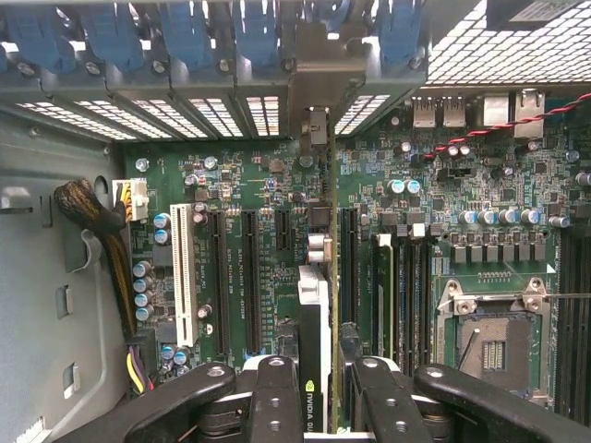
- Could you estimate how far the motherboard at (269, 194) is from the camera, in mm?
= 225
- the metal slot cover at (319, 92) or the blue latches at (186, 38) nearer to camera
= blue latches
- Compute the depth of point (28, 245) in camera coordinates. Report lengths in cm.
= 14.6
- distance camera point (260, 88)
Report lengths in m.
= 0.119
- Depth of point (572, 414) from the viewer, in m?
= 0.240
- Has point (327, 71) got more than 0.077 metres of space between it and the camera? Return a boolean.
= True
